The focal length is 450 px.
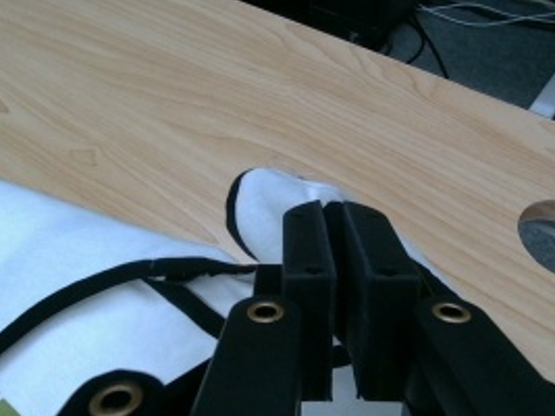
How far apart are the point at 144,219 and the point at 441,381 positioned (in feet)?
0.645

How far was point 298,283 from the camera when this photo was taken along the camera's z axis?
0.075m

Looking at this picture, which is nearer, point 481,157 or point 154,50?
point 481,157

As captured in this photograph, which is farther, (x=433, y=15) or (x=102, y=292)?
(x=433, y=15)

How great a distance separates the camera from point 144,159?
0.261 metres

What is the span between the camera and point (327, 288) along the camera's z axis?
0.075 m

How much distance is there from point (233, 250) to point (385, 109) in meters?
0.138

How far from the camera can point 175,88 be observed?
0.303m

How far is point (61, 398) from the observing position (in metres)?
0.175

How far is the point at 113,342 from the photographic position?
188 mm

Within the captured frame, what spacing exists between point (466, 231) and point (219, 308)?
0.414 feet

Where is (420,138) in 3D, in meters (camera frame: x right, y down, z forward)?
(0.085, -0.041, 0.266)

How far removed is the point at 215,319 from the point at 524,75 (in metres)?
1.588

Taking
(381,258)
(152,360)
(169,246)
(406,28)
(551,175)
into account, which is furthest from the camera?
(406,28)

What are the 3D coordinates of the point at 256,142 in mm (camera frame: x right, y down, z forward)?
(-12, -39, 268)

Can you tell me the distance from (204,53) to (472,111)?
189 mm

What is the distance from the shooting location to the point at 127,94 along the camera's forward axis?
30.0 centimetres

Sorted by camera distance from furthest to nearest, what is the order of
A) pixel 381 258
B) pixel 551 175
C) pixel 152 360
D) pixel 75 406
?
1. pixel 551 175
2. pixel 152 360
3. pixel 381 258
4. pixel 75 406

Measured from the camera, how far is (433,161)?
0.254m

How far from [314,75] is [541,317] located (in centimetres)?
20.0

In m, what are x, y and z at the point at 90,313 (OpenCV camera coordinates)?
(-0.081, 0.045, 0.197)

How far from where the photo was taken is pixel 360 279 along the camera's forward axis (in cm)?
7.9

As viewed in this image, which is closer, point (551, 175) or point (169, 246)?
point (169, 246)
